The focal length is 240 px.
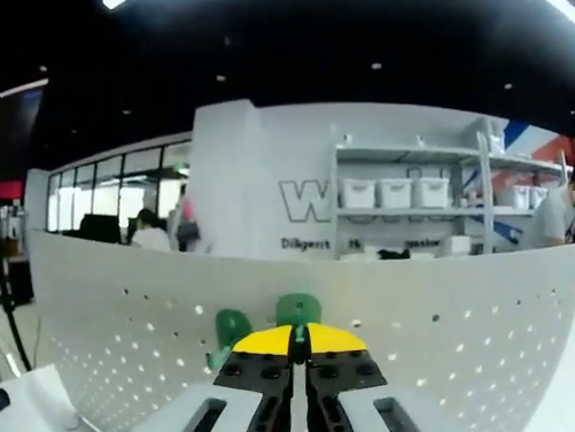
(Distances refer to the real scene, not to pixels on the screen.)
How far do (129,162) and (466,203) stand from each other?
5.127 meters

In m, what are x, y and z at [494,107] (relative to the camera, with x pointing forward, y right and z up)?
(2.114, 2.732, 1.447)

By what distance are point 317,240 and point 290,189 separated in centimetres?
63.8

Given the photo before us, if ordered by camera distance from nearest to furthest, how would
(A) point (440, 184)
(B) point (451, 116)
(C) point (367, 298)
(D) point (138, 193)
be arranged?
(C) point (367, 298)
(A) point (440, 184)
(B) point (451, 116)
(D) point (138, 193)

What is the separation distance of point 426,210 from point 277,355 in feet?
6.916

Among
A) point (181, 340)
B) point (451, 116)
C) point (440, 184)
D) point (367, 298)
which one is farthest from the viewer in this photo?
point (451, 116)

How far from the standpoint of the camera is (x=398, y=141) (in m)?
2.446

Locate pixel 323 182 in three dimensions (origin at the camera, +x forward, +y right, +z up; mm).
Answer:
(2621, 387, 369)

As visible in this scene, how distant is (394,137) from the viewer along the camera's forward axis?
2.459 metres

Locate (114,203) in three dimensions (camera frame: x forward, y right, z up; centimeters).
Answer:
(378.4, -331.1, 21.3)

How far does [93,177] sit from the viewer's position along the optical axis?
12.894 ft

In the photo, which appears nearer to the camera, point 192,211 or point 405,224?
point 405,224

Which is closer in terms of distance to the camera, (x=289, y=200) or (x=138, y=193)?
(x=289, y=200)

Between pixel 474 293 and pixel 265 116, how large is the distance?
298.4 cm

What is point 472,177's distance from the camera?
228.3cm

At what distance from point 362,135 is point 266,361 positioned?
2.778 meters

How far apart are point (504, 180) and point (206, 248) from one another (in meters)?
3.531

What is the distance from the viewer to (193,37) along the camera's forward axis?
1.676 metres

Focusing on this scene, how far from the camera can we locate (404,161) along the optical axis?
88.89 inches

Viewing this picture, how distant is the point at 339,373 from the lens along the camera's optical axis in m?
0.066

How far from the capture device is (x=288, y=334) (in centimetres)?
9.6

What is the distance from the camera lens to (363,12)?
1.382 meters

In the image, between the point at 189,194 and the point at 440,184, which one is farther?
the point at 189,194
